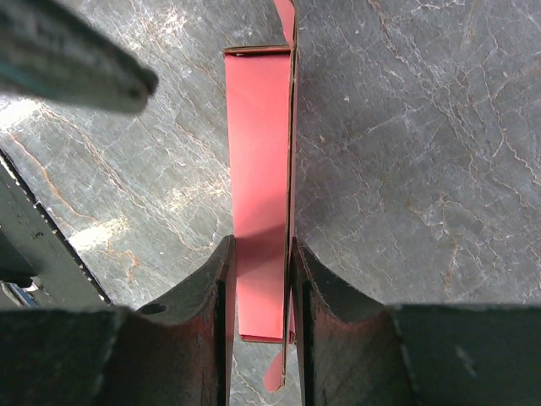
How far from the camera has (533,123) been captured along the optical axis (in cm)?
18.2

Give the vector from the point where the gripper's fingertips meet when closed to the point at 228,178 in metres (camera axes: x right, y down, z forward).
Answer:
(-0.023, -0.034, 0.062)

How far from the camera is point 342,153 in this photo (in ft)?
0.65

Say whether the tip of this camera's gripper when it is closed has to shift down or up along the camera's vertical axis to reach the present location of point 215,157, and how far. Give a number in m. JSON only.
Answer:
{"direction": "up", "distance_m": 0.047}

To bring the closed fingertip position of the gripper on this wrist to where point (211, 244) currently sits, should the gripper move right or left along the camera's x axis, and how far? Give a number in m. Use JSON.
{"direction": "left", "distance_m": 0.038}

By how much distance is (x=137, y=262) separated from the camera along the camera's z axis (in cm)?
24.3

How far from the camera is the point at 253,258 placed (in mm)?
140

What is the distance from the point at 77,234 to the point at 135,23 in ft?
0.49

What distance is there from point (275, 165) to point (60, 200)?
0.600 feet

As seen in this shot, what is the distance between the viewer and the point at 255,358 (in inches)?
10.66

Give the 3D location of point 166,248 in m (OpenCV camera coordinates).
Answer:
(-0.073, 0.032, 0.236)

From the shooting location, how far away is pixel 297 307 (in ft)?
0.36

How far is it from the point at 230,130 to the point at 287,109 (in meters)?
0.02

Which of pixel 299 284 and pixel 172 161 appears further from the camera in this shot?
pixel 172 161

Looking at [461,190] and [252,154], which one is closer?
[252,154]

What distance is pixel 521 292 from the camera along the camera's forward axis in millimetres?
225

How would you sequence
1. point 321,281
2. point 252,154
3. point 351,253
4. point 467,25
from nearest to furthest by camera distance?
1. point 321,281
2. point 252,154
3. point 467,25
4. point 351,253

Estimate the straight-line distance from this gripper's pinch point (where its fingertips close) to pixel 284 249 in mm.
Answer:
17

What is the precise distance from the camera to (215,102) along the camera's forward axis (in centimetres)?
19.3

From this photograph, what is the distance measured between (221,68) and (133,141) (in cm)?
7.2

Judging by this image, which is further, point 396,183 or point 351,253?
point 351,253

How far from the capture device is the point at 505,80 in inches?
6.89

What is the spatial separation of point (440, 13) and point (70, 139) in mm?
226

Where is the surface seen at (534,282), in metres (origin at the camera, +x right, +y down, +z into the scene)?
(0.179, 0.053, 0.220)

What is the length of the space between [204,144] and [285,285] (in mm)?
106

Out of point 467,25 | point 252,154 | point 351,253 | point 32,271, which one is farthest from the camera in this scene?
point 32,271

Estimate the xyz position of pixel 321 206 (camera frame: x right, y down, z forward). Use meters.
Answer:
(0.034, 0.002, 0.213)
